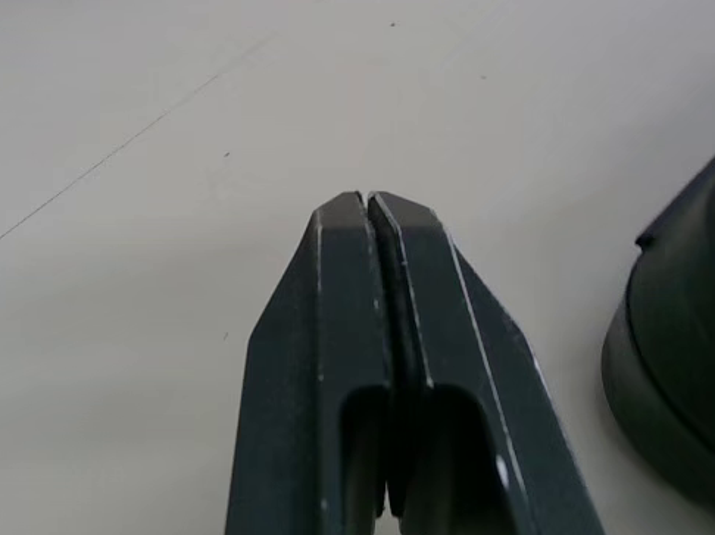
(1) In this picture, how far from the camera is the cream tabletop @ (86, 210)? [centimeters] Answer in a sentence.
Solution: The distance between the lens and the cream tabletop @ (86, 210) is 19.0 centimeters.
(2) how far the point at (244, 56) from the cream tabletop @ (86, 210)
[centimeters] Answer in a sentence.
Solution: distance from the point at (244, 56) to the cream tabletop @ (86, 210) is roughly 9.5 centimeters
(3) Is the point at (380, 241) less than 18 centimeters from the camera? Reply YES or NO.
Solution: YES.
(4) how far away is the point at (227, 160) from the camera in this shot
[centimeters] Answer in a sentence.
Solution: The depth of the point at (227, 160) is 19.6 centimeters.
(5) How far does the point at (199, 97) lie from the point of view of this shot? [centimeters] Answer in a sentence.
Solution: Seen from the camera, the point at (199, 97) lies at a depth of 22.3 centimeters.
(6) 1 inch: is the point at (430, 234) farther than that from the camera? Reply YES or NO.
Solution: YES.
